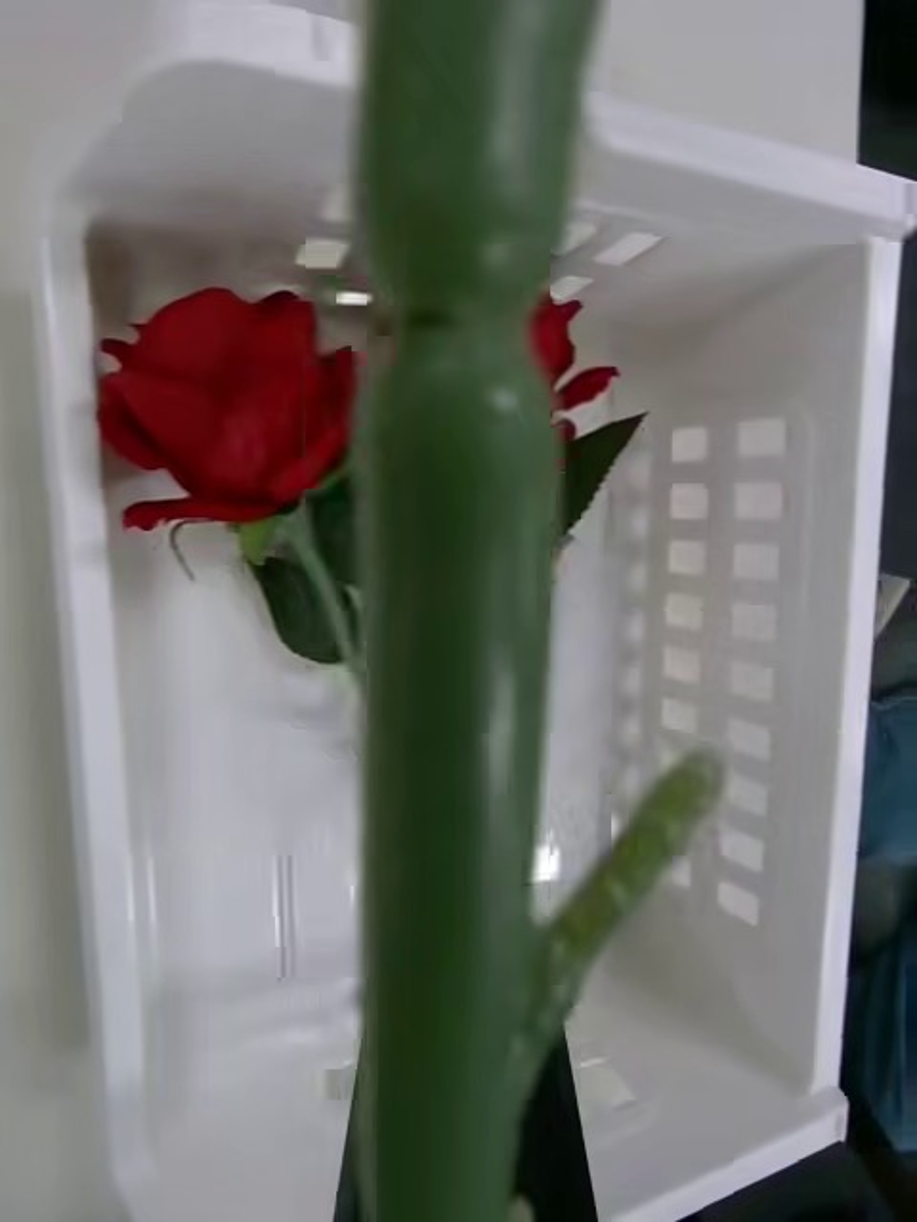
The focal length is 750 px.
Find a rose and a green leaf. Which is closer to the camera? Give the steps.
Rose: pixel (239, 409), depth ≈ 21.2 cm
Green leaf: pixel (587, 464), depth ≈ 27.3 cm
Comparison: 21.2 < 27.3
Closer to the camera: rose
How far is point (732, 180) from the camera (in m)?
0.221
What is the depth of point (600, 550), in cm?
35.0
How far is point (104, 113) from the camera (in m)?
0.185
